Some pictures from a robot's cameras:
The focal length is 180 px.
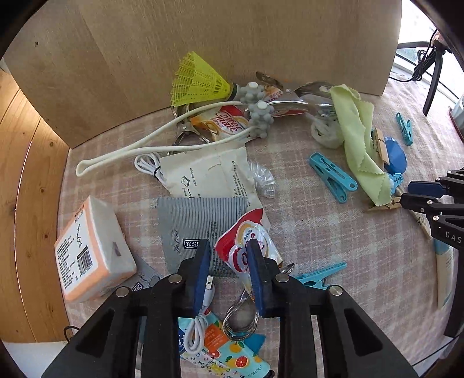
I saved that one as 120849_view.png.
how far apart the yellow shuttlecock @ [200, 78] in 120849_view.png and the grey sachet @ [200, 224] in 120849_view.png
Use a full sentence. From the yellow shuttlecock @ [200, 78] in 120849_view.png to the grey sachet @ [200, 224] in 120849_view.png it is 14 cm.
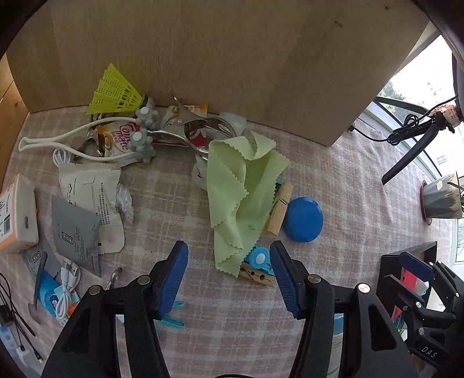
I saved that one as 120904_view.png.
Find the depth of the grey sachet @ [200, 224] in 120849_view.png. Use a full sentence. From the lens, the grey sachet @ [200, 224] in 120849_view.png is about 13 cm away.
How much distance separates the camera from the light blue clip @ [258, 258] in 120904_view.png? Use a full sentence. The light blue clip @ [258, 258] in 120904_view.png sits 15 cm from the camera.
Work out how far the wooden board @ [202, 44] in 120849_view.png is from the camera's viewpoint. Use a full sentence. The distance from the camera to the wooden board @ [202, 44] in 120849_view.png comes out to 12 cm.
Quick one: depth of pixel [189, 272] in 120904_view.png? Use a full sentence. By my estimate, pixel [189, 272] in 120904_view.png is 15 cm from the camera.
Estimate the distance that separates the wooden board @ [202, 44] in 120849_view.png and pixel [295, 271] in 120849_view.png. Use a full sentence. A string stretched from the wooden board @ [202, 44] in 120849_view.png to pixel [295, 271] in 120849_view.png would measure 23 cm.
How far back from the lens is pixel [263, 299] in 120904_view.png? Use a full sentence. The estimated depth of pixel [263, 299] in 120904_view.png from the camera is 16 cm.
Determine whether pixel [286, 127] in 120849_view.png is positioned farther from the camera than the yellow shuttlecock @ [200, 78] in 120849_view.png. Yes.
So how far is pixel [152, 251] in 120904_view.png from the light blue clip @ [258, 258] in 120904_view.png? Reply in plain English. Straight-line distance, pixel [152, 251] in 120904_view.png to the light blue clip @ [258, 258] in 120904_view.png: 10 cm.
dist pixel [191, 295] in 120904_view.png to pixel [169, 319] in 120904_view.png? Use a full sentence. The estimated distance from pixel [169, 319] in 120904_view.png to pixel [191, 295] in 120904_view.png is 4 cm.
